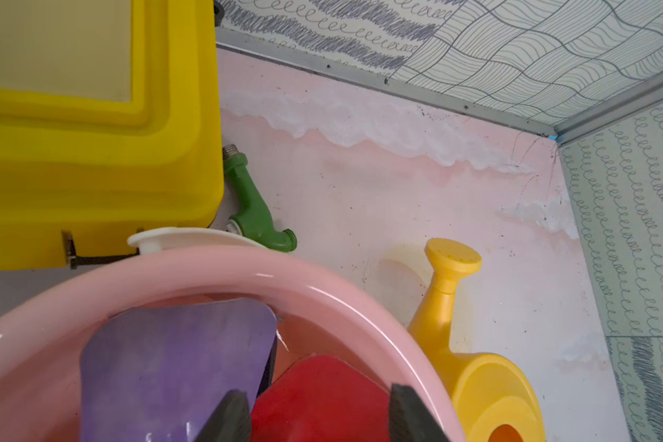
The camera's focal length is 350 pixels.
Lining my fingers up with the yellow toolbox @ <16, 150> takes a sideways move of 9.7 centimeters to the left.
Lining my fingers up with the green tap fitting @ <254, 208> takes a sideways move of 5.8 centimeters to the left.
Along where the gripper points, the separation between its tips and the yellow toolbox @ <16, 150> is 4.5 centimeters.
The gripper's remaining advance to be level with the green tap fitting @ <254, 208> is 21.5 centimeters.
